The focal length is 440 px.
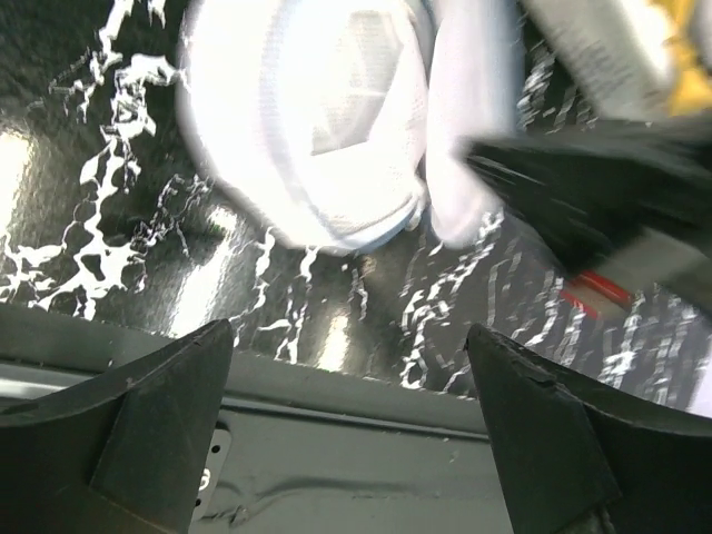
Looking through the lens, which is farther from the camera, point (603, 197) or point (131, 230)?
point (131, 230)

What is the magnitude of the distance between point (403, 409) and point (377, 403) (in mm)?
31

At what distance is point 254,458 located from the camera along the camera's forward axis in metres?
0.322

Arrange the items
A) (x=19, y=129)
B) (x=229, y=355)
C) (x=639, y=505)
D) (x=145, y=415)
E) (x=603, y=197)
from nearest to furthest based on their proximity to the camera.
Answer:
(x=639, y=505)
(x=145, y=415)
(x=229, y=355)
(x=603, y=197)
(x=19, y=129)

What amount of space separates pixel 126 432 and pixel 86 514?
13mm

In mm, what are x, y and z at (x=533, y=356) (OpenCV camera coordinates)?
(43, 21, 106)

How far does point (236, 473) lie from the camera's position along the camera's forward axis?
316 millimetres

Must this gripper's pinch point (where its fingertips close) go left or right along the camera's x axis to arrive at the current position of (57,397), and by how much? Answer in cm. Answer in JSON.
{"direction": "left", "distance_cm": 5.2}

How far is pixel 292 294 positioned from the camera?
1.035 feet

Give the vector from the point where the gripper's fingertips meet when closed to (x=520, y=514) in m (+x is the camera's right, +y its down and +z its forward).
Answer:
(0.040, 0.038, -0.048)

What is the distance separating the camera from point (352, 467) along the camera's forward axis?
37.0 cm

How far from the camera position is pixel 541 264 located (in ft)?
1.463

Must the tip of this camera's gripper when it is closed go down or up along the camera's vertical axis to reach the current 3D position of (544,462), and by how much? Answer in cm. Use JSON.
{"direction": "down", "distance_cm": 2.0}

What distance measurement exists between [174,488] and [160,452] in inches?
0.53

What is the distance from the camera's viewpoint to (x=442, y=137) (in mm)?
325

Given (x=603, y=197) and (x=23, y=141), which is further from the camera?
(x=23, y=141)

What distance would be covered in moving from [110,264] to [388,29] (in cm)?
23.8

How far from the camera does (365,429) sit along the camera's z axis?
37.2cm

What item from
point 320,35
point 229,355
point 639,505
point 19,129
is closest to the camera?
point 639,505

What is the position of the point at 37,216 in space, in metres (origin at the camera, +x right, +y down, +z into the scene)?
(-0.174, -0.030, 0.233)

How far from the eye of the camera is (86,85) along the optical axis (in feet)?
0.763

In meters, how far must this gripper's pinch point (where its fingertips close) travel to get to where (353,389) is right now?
0.227

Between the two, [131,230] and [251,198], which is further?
[251,198]

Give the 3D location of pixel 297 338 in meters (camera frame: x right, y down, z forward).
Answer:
(-0.045, 0.050, 0.324)

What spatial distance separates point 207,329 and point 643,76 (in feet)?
1.251

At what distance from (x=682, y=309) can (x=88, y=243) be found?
0.731 meters

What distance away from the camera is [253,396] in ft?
1.056
